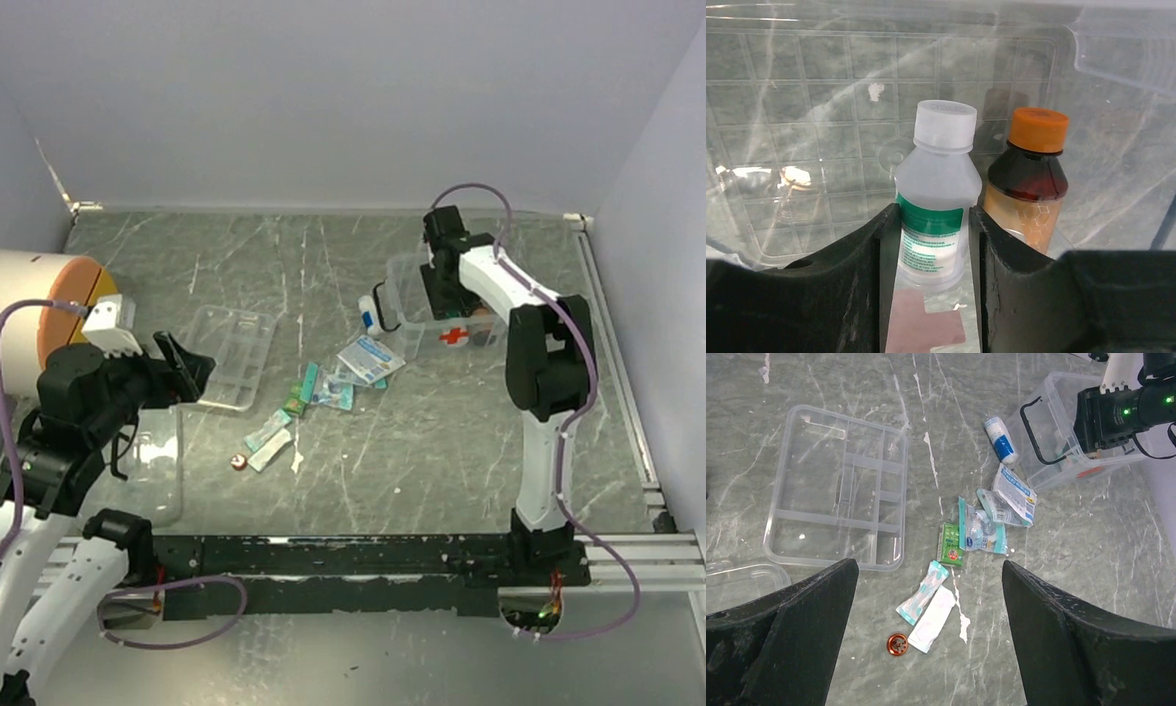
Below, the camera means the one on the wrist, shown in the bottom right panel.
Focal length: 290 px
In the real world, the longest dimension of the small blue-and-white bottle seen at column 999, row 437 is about 8.7 cm.
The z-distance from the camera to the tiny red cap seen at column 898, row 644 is 35.0 cm.
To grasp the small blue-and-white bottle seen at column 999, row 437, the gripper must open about 3.3 cm.
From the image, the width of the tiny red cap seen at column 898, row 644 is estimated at 2.6 cm.
